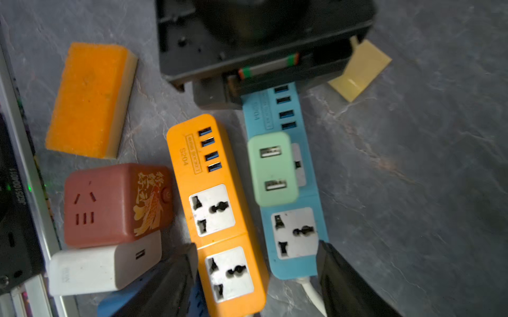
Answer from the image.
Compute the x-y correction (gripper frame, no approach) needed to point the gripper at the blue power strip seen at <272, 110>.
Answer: 1.4 cm to the right and 5.4 cm up
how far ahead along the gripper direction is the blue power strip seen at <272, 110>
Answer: 8.3 cm
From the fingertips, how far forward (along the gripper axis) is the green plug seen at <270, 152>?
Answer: 2.9 cm
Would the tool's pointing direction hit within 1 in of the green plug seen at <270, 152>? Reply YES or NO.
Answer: NO
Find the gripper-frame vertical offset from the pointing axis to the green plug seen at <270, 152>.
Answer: 4.4 cm up
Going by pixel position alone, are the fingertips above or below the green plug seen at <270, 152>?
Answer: below
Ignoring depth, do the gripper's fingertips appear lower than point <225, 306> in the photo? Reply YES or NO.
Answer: NO
